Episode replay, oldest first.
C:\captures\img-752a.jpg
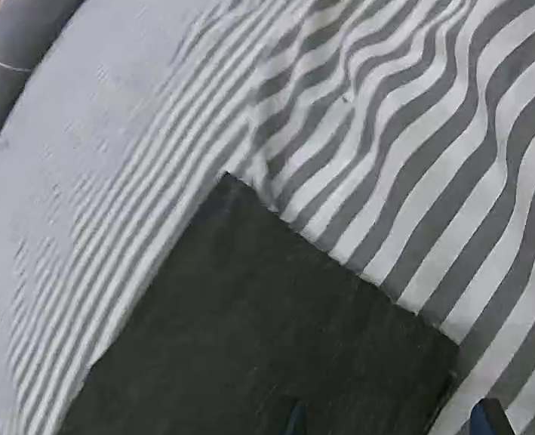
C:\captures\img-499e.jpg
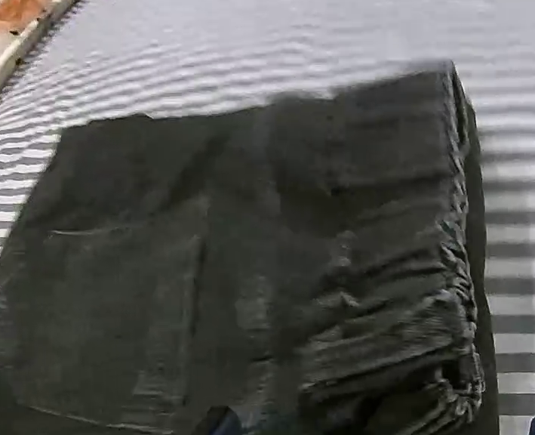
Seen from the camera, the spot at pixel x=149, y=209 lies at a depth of 25 cm.
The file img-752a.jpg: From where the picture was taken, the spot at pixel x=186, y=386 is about 19 cm away.
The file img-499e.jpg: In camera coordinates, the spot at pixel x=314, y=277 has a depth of 17 cm.
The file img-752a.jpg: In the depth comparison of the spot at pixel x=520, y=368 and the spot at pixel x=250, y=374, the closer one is the spot at pixel x=520, y=368.
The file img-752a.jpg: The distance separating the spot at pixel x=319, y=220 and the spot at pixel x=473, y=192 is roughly 6 cm.
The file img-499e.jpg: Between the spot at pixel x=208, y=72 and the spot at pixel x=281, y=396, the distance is 28 cm.
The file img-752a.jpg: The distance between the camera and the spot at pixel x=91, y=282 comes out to 29 cm.
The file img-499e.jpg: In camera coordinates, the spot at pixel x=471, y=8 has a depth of 30 cm.
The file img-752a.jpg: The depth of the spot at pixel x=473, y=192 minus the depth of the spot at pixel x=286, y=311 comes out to -3 cm.
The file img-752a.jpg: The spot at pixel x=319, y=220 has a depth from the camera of 18 cm.
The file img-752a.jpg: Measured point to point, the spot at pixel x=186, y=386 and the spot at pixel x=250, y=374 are 4 cm apart.
